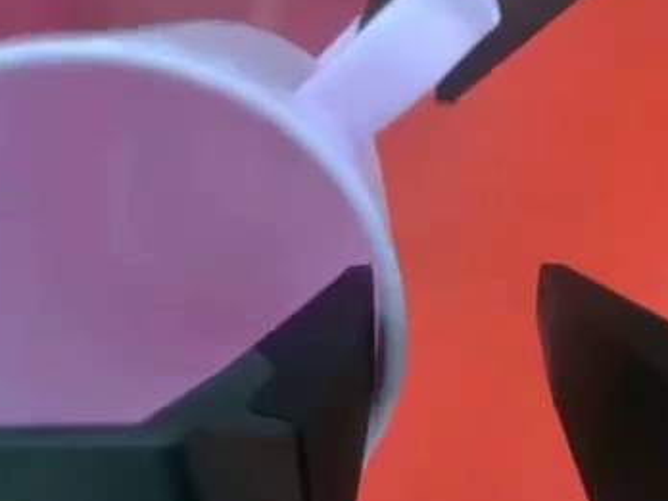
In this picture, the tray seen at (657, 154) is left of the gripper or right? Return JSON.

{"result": "right"}

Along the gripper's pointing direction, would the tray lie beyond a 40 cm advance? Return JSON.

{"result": false}

